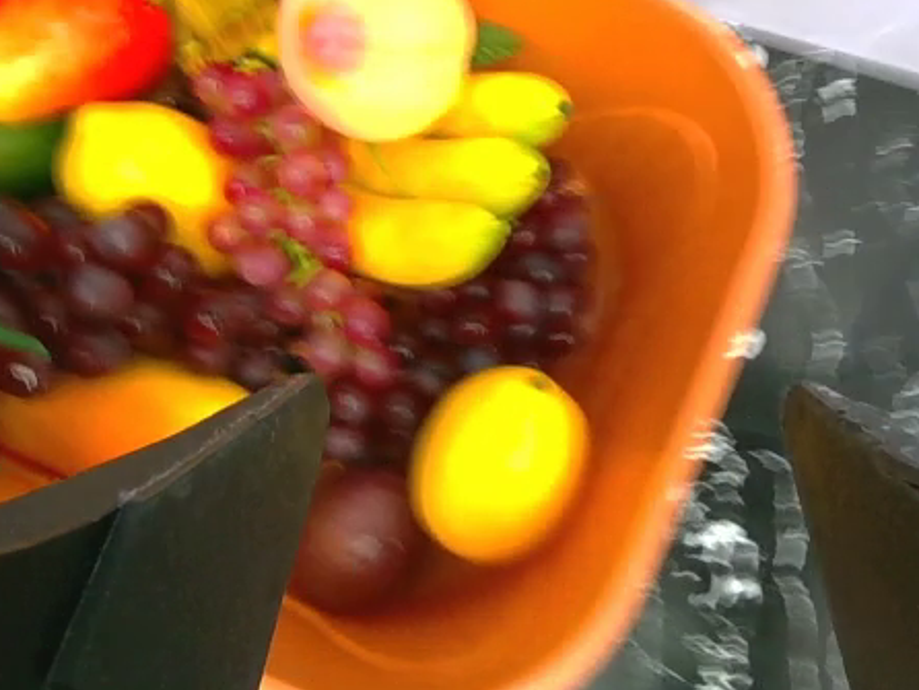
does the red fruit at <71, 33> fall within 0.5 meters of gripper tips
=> yes
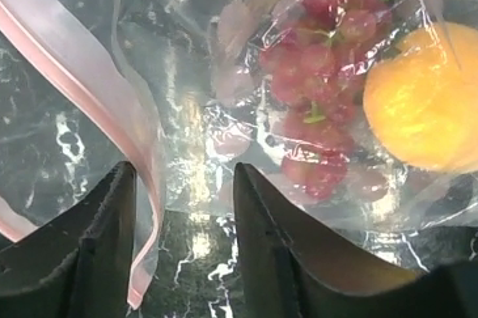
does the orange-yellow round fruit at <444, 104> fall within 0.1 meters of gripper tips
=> no
